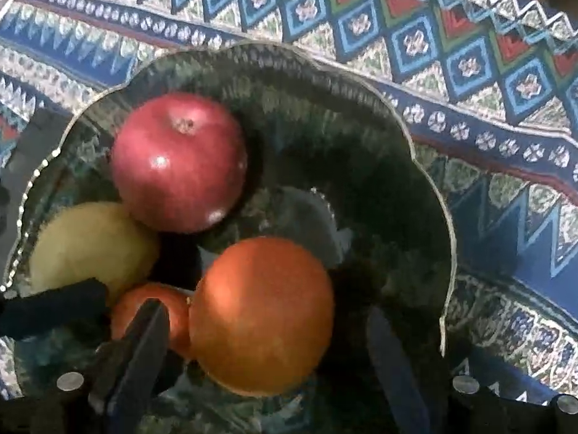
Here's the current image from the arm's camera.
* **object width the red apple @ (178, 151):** 2.6 inches.
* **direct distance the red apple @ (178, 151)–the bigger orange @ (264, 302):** 3.1 inches.
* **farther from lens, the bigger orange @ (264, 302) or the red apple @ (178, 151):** The red apple.
